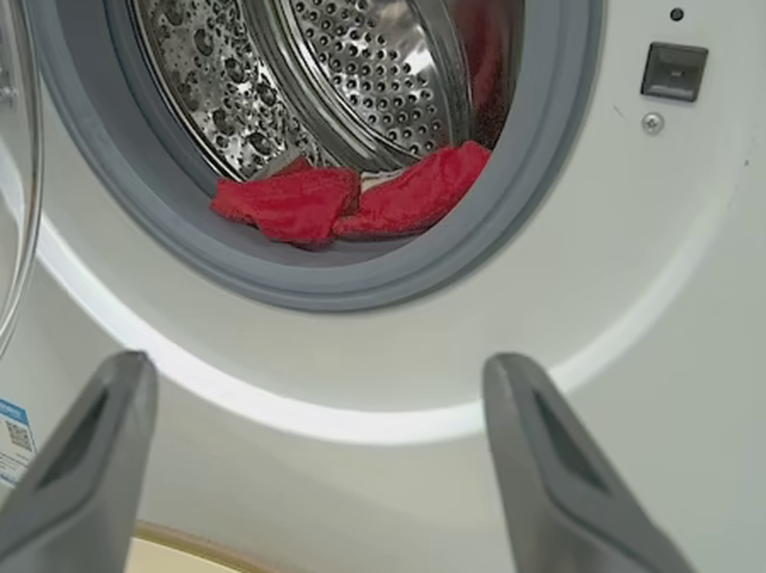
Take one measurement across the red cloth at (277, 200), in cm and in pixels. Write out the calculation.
Actual span ≈ 8.0 cm
Endpoints: (216, 192), (346, 210)
Apparent span = √((346 − 216)² + (210 − 192)²) = 131 px
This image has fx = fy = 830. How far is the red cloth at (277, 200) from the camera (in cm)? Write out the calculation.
Depth = focal length × actual span ÷ apparent span = 830 × 8.0 ÷ 131 = 50.7 cm
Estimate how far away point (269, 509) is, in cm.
53.7
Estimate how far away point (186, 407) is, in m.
0.532
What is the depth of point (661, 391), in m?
0.358
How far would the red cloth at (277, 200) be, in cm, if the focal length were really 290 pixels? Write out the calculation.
Depth = focal length × actual span ÷ apparent span = 290 × 8.0 ÷ 131 = 17.7 cm
